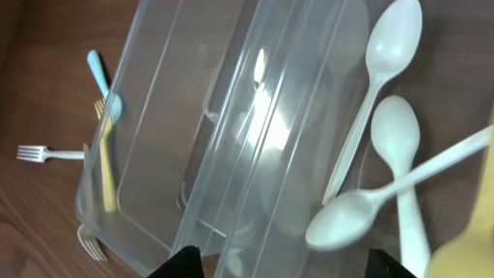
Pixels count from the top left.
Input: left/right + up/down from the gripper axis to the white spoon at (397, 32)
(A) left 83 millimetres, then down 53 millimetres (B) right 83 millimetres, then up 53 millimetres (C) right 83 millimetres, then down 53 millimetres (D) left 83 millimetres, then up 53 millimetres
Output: B
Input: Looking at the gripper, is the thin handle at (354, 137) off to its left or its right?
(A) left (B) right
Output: B
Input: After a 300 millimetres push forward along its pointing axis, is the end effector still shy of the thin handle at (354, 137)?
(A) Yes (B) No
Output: B
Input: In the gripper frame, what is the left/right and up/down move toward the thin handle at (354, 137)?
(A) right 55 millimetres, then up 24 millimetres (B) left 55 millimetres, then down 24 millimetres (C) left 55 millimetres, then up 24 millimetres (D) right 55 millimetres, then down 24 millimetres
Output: D
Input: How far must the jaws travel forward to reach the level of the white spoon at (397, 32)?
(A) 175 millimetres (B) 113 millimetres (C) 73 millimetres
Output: A
